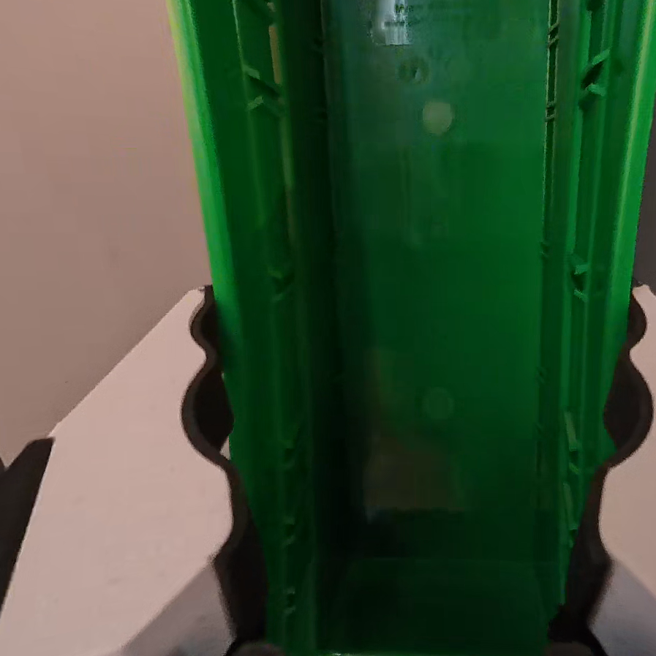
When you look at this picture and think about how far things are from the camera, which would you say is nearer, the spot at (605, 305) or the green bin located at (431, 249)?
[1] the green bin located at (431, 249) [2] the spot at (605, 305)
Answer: 2
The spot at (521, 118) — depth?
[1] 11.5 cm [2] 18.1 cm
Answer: 2
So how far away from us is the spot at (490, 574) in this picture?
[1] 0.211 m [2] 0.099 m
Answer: 1
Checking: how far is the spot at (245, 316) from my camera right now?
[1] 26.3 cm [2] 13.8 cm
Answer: 2
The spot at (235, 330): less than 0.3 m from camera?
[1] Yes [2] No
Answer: 1
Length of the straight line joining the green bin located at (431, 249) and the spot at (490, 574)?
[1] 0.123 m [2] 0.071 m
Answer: 1
